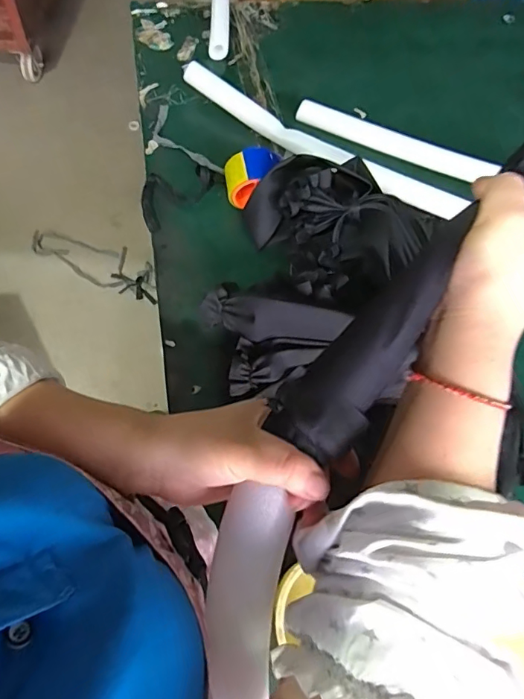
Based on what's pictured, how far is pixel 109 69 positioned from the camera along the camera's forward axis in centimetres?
181.4

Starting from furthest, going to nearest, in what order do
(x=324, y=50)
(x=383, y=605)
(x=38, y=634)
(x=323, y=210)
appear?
(x=324, y=50) > (x=323, y=210) > (x=383, y=605) > (x=38, y=634)

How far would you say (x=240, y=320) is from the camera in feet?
2.377

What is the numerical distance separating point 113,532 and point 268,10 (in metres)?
1.284

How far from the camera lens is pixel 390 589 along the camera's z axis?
25.1 centimetres

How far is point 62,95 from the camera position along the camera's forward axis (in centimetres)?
177.6

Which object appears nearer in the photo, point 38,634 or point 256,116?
point 38,634

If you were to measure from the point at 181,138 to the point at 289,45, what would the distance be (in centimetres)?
39.1

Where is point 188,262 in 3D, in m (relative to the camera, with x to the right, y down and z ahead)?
(-0.141, -0.169, 0.801)

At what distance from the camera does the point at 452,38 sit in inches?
42.60

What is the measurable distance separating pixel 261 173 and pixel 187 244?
0.604ft

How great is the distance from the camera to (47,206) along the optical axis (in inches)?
63.16

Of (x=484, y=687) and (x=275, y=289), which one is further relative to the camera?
(x=275, y=289)

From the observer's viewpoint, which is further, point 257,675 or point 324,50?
point 324,50

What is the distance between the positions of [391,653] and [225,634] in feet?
0.350

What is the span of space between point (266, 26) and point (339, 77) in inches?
8.70

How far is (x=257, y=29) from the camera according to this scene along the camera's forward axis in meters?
1.052

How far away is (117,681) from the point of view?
0.197m

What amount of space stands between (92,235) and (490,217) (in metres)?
1.571

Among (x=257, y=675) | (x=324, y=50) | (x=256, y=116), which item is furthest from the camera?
(x=324, y=50)

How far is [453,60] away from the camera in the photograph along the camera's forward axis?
1.118m

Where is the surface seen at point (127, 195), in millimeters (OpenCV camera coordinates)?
(-527, -608, 1630)

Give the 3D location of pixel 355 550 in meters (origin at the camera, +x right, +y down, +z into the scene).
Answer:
(0.043, 0.097, 0.258)
